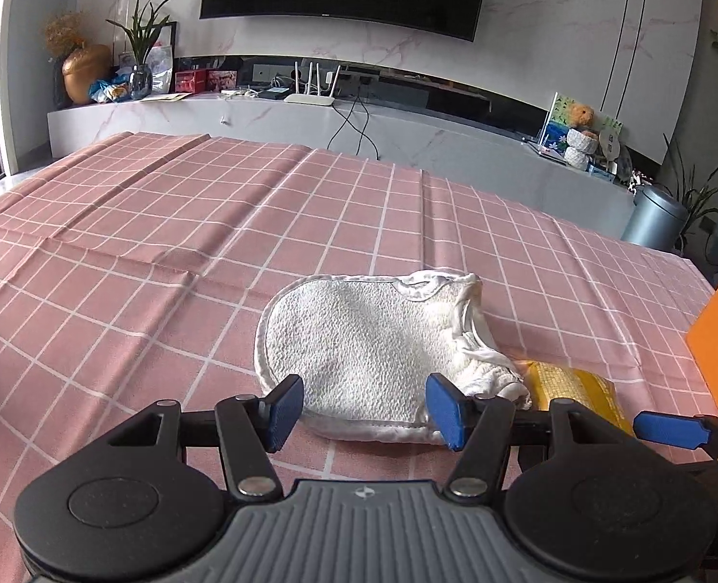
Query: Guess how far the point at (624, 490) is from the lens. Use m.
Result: 0.046
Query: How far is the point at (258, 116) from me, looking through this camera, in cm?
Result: 126.0
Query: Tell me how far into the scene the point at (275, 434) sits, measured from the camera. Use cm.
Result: 9.1
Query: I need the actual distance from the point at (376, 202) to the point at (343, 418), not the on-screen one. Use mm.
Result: 260
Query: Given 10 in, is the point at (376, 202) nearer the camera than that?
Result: No
